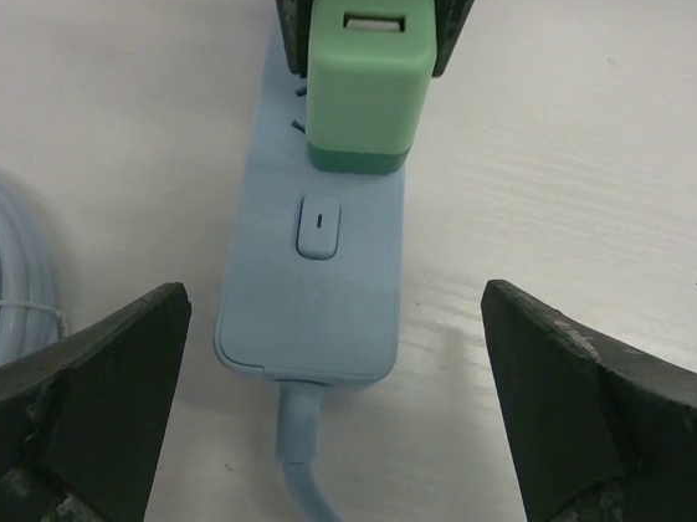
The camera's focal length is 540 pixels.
Query: A curtain is lowered over the photo from its top edge. Which of the pale blue power strip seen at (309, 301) or the green USB charger plug gets covered first?
Result: the green USB charger plug
Query: If the photo were rotated 90 degrees clockwise, which would be further left: the pale blue power strip or the green USB charger plug?
Result: the pale blue power strip
